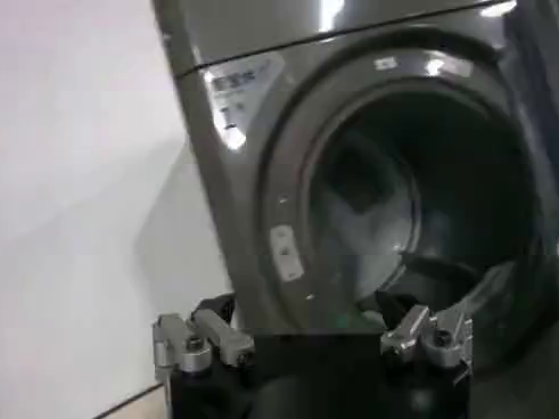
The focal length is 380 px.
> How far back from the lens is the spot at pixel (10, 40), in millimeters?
1220 millimeters
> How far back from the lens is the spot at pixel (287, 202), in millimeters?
569 millimeters
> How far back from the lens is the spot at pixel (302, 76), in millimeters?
567 millimeters
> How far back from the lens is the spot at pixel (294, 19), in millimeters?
575 millimeters
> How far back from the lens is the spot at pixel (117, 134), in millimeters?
1236 millimeters
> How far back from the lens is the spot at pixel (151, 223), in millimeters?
1219 millimeters
